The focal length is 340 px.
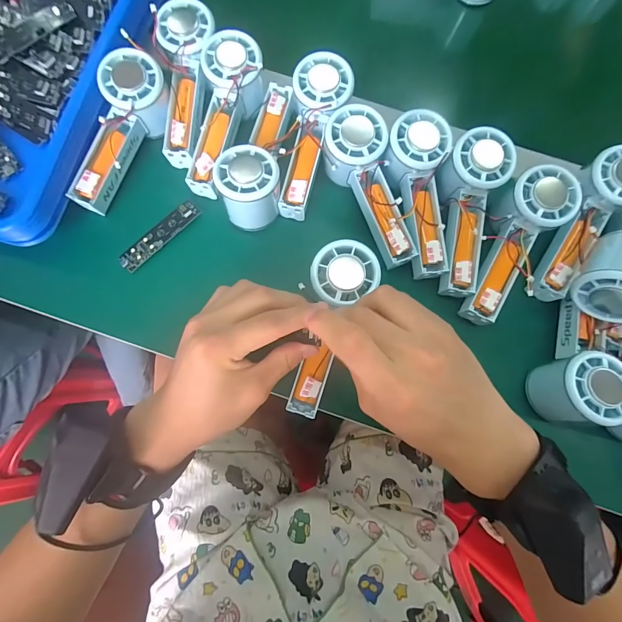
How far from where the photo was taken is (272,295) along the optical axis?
0.250 metres

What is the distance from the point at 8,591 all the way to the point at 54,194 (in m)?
0.310

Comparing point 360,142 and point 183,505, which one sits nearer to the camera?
point 360,142

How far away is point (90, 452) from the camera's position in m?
0.210

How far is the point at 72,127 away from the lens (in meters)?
0.320

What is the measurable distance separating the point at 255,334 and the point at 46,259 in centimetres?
34.4

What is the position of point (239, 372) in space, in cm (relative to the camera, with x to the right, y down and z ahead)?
(-4.8, 4.1, 23.2)

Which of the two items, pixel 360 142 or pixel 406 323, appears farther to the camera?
pixel 360 142

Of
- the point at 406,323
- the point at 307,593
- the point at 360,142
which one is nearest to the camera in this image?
the point at 406,323

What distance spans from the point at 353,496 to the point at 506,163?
41.7 centimetres

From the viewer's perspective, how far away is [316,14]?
879mm

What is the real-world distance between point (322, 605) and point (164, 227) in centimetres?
43.9

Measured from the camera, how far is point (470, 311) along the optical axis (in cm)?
31.6

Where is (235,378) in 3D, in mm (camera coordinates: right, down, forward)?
(-50, 45, 231)

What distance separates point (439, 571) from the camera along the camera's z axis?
0.408 meters

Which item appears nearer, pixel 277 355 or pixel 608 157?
pixel 277 355

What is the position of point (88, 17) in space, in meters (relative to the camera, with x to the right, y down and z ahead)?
(-0.217, -0.287, 0.337)

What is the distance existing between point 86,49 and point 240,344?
0.345 metres

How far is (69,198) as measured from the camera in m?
0.324

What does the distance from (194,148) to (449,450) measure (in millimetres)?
345

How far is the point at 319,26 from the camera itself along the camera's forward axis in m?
0.895

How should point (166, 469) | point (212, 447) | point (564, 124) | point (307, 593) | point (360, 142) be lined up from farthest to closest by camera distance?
point (564, 124) > point (212, 447) > point (307, 593) > point (360, 142) > point (166, 469)

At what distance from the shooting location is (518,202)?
310 mm
